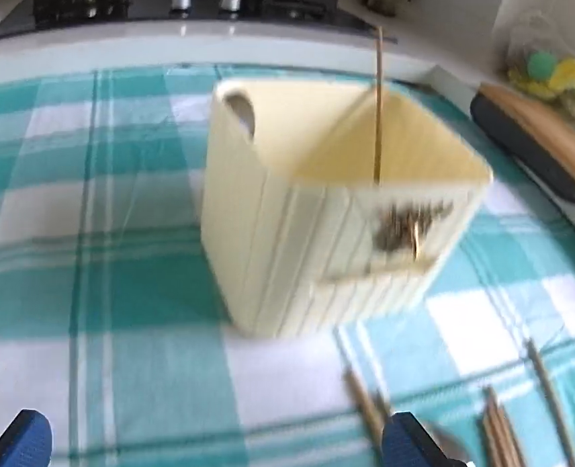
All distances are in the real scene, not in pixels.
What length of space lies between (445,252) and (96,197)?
28.4 centimetres

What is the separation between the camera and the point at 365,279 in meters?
0.252

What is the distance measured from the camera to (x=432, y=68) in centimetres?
72.6

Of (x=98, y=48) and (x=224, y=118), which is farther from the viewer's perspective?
(x=98, y=48)

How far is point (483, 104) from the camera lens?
626mm

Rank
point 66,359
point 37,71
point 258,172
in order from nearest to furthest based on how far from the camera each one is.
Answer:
1. point 258,172
2. point 66,359
3. point 37,71

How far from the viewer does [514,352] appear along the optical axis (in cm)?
30.9

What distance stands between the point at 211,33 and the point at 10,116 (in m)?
0.312

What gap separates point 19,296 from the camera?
0.798 ft

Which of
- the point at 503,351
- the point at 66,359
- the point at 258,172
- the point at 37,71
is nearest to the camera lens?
the point at 258,172

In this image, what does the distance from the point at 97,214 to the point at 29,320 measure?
0.114 meters

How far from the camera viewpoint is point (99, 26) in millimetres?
552

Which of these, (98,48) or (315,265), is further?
(98,48)

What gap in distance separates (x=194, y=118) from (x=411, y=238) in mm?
325

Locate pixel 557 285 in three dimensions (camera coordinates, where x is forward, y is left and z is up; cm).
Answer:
(39.7, -30.9, -4.3)

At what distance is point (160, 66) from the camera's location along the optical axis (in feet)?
1.832

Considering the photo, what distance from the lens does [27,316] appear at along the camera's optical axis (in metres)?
0.234

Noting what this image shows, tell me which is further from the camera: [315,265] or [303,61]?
[303,61]

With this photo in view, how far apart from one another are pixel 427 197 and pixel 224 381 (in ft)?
0.522

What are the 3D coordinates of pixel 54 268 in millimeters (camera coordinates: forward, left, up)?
(269, 170, -22)

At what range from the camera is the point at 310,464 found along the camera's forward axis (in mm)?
209

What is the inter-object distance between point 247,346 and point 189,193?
0.531 ft

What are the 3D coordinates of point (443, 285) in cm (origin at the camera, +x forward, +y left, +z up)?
(34.7, -13.9, -4.1)
